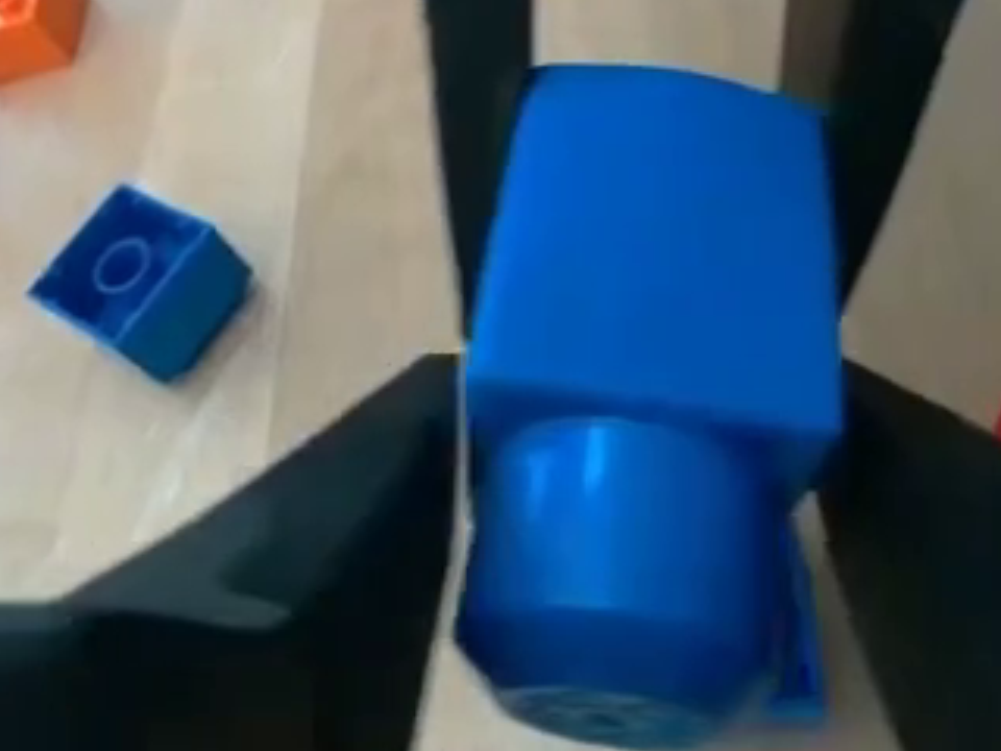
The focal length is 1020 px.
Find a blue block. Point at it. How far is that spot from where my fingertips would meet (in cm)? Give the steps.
Where the fingertips would meet: pixel (643, 414), depth ~ 11.0 cm
Blue block: pixel (148, 276), depth ~ 21.3 cm
Ahead = object depth - fingertip depth = 21.3 - 11.0 = 10.3 cm
Right of the fingertips ~ -9.5 cm
Down from the fingertips ~ -1.1 cm
Straight-line distance = sqrt(ahead**2 + right**2 + down**2) = sqrt(10.3**2 + (-9.5)**2 + (-1.1)**2) = 14.1 cm
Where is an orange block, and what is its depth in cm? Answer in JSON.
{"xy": [17, 4], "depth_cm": 28.1}
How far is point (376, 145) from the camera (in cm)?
24.4
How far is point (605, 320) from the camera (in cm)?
8.6
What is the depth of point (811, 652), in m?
0.155
